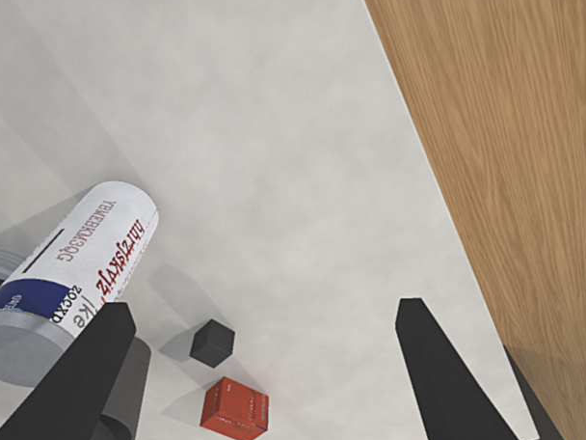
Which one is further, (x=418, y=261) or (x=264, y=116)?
(x=418, y=261)

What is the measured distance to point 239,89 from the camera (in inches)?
9.14

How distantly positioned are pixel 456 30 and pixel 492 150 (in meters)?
0.389

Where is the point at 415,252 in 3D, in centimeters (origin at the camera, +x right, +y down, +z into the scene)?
(10.4, 2.7, 30.8)

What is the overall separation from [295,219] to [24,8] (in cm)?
21.3

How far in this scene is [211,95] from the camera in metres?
0.233

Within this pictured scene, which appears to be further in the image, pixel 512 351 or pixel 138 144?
pixel 512 351

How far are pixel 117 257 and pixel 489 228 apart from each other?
1.359m

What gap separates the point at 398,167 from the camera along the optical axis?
0.265 metres

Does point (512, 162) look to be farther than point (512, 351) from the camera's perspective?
No

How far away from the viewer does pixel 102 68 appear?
0.223m

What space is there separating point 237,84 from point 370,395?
14.48 inches

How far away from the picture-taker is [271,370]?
39.0 centimetres

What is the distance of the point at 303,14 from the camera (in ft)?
0.692

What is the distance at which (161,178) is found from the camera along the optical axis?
0.264 m

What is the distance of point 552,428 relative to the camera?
1347mm

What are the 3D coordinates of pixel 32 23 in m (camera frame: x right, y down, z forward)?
(-0.152, -0.115, 0.209)
